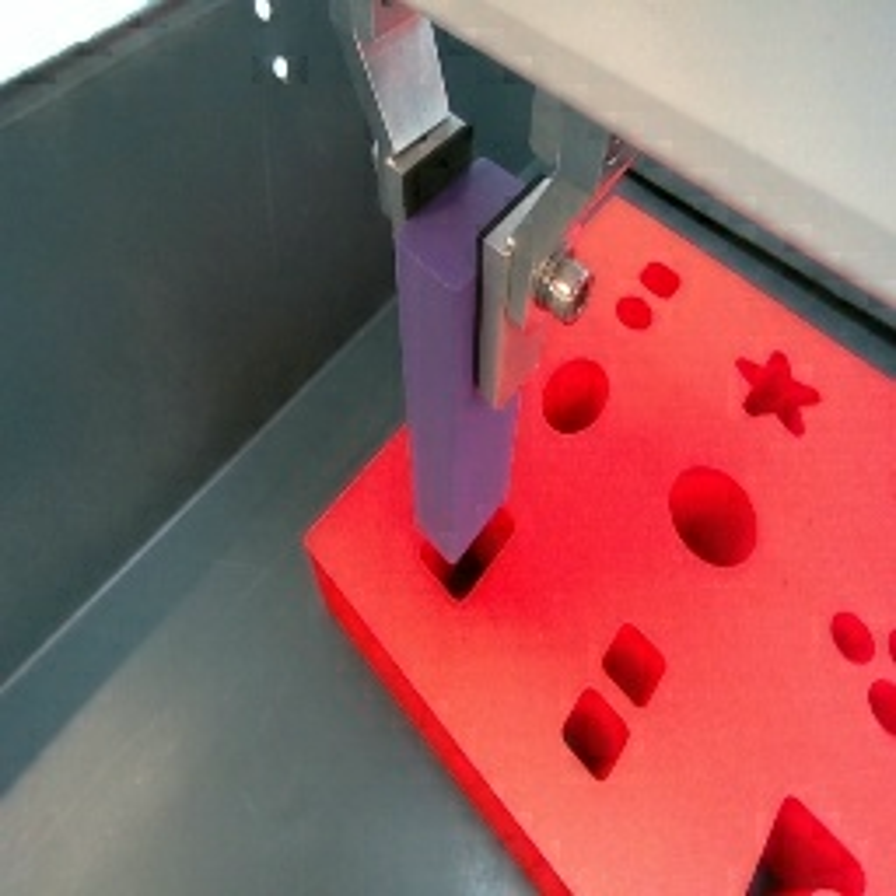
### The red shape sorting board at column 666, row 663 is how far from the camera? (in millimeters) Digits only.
198

